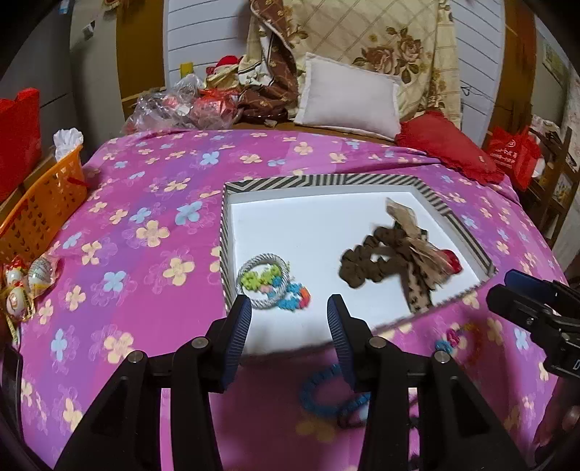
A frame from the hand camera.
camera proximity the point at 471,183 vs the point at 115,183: The point at 115,183.
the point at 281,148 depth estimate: 46.2 cm.
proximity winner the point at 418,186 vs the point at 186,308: The point at 186,308.
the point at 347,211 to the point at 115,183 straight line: 46.4 cm.
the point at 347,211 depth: 31.0 cm.
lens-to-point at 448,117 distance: 68.3 cm.
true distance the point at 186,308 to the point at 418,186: 39.9 cm.
